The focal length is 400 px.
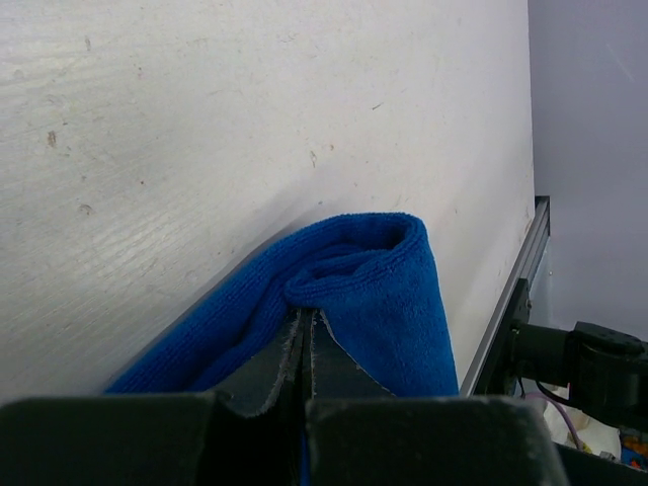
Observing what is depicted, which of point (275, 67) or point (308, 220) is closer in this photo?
point (275, 67)

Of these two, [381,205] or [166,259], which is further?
[381,205]

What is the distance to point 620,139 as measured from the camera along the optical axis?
0.548 m

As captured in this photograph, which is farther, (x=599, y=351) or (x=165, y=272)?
(x=599, y=351)

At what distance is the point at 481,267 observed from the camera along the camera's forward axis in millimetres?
395

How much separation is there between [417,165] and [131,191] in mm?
191

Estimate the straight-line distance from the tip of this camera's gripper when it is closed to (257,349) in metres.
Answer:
0.023

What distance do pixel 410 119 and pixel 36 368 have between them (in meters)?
0.225

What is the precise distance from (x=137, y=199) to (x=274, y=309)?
0.060 metres

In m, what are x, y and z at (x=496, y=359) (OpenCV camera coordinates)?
(0.177, 0.121, 0.419)

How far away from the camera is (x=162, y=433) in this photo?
1.24 inches

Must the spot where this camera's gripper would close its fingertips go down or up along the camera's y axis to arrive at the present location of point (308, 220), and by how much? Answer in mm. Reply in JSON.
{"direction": "up", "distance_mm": 36}

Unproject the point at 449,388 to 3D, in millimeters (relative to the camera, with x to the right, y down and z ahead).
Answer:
(52, 63, 174)

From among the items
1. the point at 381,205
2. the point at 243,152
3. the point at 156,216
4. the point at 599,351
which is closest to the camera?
the point at 156,216

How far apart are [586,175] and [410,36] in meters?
0.495

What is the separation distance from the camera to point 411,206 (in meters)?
0.258

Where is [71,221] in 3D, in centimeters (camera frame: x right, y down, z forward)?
(-6.7, -0.6, 10.1)

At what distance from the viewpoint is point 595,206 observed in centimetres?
61.4

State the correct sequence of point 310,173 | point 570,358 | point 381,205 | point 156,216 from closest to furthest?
point 156,216, point 310,173, point 381,205, point 570,358

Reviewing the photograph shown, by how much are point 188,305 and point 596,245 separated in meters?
0.710

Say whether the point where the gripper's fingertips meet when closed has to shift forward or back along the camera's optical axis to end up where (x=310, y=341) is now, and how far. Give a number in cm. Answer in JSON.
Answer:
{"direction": "back", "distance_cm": 4.3}

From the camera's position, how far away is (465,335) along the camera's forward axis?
1.217 ft

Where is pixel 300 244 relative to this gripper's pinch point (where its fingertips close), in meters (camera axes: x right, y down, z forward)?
(-0.004, -0.025, 0.006)

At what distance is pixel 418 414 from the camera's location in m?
0.033

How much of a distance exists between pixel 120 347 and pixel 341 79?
0.487 feet

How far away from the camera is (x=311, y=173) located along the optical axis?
0.577 feet

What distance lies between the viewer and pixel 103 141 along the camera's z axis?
10.6 centimetres
